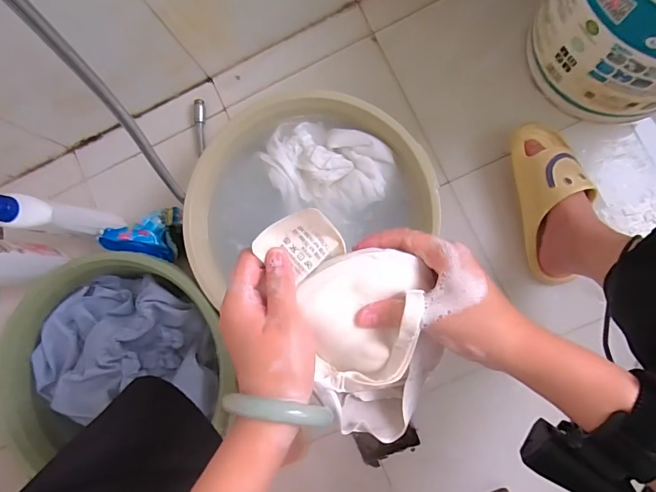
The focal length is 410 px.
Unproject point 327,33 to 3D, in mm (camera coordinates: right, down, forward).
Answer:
(0, -390, 761)

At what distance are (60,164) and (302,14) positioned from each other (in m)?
0.548

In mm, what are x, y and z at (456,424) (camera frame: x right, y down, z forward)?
(216, 299, 695)

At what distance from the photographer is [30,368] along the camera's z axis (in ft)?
2.133

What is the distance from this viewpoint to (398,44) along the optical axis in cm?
73.4

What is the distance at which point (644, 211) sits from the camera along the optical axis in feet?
2.193

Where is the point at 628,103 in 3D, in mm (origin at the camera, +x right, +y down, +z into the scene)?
(432, -206, 597)

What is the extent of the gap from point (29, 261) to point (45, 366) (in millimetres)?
177

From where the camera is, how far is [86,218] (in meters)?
0.697

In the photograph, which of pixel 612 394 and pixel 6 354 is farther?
pixel 6 354

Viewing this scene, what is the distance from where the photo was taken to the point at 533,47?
668mm

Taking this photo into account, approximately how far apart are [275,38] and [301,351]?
25.80 inches

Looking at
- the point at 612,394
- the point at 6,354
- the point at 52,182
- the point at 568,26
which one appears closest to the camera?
the point at 612,394

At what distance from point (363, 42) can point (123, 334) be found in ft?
2.082

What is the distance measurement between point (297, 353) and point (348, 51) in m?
0.622

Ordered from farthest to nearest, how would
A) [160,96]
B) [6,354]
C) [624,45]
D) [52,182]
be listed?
[52,182]
[160,96]
[6,354]
[624,45]

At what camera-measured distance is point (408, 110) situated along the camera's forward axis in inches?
28.37

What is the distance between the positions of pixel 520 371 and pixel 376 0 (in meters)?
0.701

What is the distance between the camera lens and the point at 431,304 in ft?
0.930

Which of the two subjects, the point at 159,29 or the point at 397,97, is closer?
the point at 159,29

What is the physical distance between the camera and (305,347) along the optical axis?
10.82 inches

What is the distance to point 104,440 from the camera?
35.1cm

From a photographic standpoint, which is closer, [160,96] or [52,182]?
[160,96]
